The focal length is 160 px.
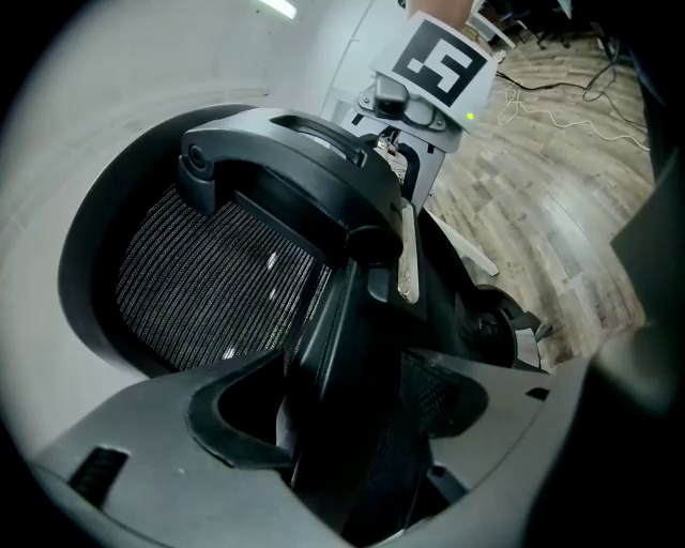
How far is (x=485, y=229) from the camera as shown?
3.978 feet

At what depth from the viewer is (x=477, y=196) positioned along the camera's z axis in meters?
1.39

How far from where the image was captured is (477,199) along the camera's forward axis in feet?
4.52

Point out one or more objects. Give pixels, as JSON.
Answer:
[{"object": "office chair", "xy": [214, 277]}]

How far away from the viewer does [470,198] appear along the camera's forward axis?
1.50 m

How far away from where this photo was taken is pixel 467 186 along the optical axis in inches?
62.21
